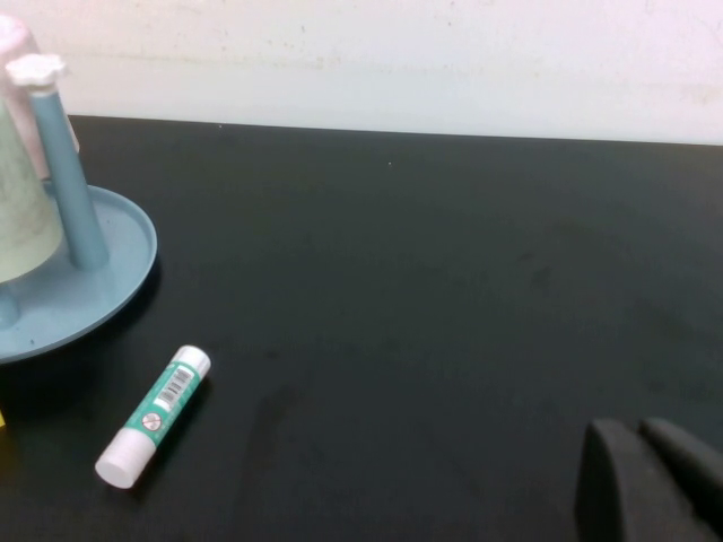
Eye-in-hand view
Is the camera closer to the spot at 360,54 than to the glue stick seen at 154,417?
No.

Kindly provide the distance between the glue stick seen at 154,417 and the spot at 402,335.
13.4 centimeters.

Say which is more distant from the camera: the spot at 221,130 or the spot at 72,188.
The spot at 221,130.

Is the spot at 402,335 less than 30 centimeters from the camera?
No.

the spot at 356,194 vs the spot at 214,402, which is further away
The spot at 356,194.

